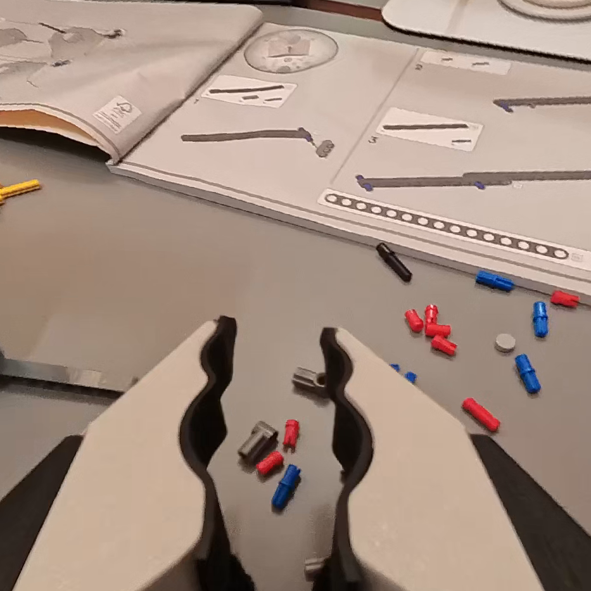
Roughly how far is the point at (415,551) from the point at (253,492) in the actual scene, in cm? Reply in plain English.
The distance separating the point at (415,551) and the point at (253,492) is roughly 11.7 cm.
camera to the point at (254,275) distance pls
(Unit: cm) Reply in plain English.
Relative to the camera, the point at (254,275) sits at a depth of 25.0 cm.
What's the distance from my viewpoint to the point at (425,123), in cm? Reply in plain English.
From the look of it, the point at (425,123) is 32.5 cm from the camera.
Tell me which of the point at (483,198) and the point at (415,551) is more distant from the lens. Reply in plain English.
Ranking the point at (483,198) and the point at (415,551) by depth, the farther comes out as the point at (483,198).
